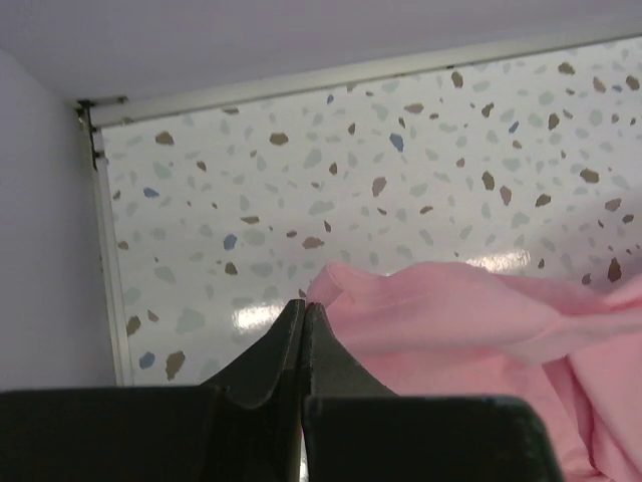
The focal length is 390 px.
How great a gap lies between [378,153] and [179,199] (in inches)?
8.17

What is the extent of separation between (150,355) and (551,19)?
552 millimetres

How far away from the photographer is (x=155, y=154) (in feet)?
1.293

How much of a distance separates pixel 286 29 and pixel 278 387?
1.242 ft

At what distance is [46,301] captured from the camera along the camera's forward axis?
317mm

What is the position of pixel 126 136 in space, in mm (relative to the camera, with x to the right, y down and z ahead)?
(-205, -110, 396)

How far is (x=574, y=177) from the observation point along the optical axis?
1.356 ft

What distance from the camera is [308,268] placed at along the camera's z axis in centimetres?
38.0

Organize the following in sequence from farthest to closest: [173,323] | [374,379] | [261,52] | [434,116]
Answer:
[434,116] > [261,52] > [173,323] > [374,379]

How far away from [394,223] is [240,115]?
0.641 feet

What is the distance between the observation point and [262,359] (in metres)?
0.090

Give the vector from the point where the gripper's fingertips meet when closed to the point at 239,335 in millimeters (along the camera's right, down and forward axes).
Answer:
(-74, 61, 217)

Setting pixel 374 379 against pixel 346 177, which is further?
pixel 346 177

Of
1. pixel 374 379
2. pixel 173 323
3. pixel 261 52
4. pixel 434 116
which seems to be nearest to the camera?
pixel 374 379

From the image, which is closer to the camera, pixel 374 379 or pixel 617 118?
pixel 374 379

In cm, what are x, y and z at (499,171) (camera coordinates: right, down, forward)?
(18.1, -7.7, 41.0)

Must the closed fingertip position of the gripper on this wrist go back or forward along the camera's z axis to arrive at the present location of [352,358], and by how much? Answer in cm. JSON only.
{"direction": "back", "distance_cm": 5.8}

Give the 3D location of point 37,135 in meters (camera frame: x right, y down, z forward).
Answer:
(-0.264, -0.099, 0.351)

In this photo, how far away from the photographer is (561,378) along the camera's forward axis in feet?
1.114

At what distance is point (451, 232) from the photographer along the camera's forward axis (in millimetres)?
395

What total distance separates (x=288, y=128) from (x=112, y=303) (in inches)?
9.65

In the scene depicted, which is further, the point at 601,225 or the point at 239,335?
the point at 601,225

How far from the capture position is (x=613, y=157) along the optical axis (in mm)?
420

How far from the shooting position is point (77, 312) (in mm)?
354

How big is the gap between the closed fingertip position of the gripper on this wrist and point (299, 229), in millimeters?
243

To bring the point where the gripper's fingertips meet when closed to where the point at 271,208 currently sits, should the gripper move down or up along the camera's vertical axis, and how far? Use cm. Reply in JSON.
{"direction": "up", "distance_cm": 6.0}

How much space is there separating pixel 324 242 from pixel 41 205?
25.3 cm
